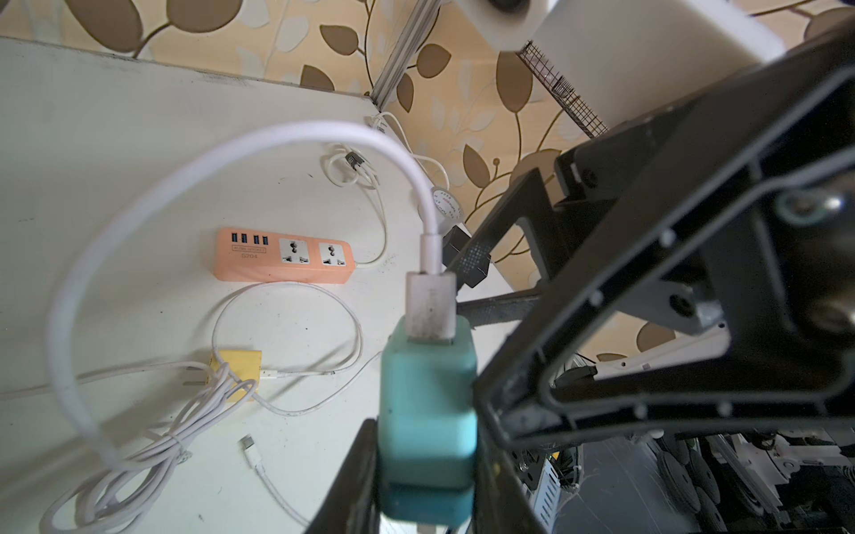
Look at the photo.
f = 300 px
Operator: Turn the picture a full 360 degrees. Is the teal charger seen at 425,421 now to the left or right of the orange power strip seen at 256,256?
A. left
B. right
Robot: B
Operator: Measuring how far the orange power strip seen at 256,256 is from the teal charger seen at 425,421, with the tape's end hooked on the teal charger seen at 425,421, which way does the tape run across the photo: left or right?
A. left
B. right
Robot: A
Operator: If the rule is 'grab the teal charger seen at 425,421 unless it is farther from the camera than the orange power strip seen at 256,256', should the teal charger seen at 425,421 be grabbed?
A. no
B. yes
Robot: B
